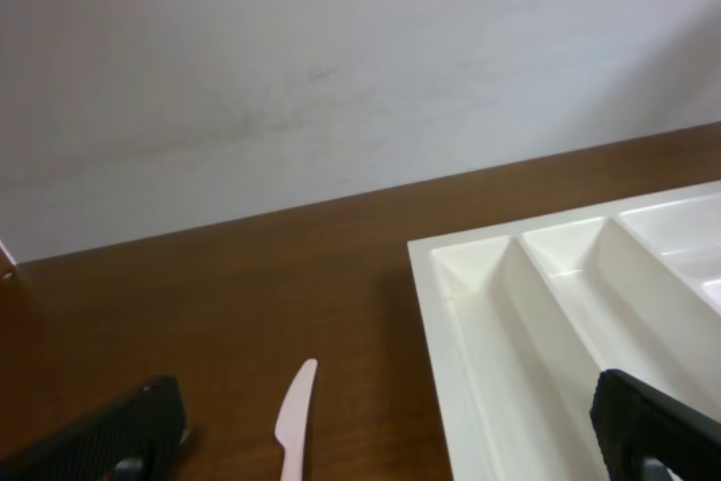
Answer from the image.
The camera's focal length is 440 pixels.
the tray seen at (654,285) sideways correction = Right by 19.2 cm.
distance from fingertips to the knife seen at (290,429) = 23.5 cm.
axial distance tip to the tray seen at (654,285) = 19.6 cm.
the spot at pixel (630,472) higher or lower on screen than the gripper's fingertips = Lower.
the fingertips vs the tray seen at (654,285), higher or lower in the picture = Lower.
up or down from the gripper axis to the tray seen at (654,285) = Down.
